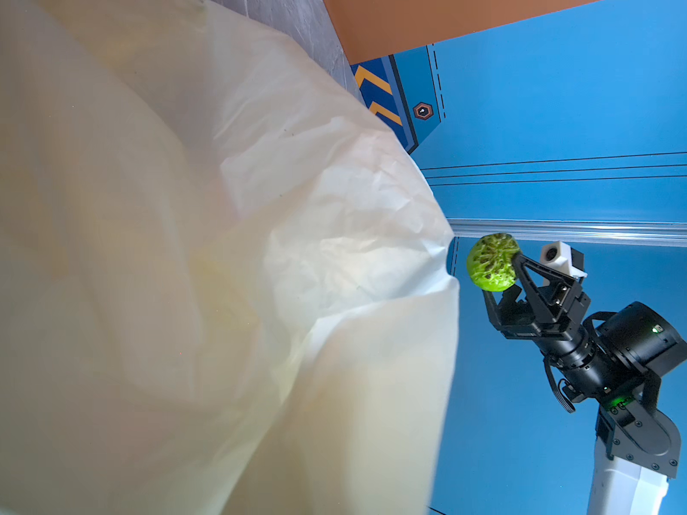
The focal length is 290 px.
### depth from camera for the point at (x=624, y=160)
About 59.1 centimetres.

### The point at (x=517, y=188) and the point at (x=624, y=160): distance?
About 21.8 centimetres.

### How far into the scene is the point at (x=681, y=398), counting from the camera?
About 61.2 centimetres.

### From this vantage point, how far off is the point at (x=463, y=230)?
About 96.2 centimetres.

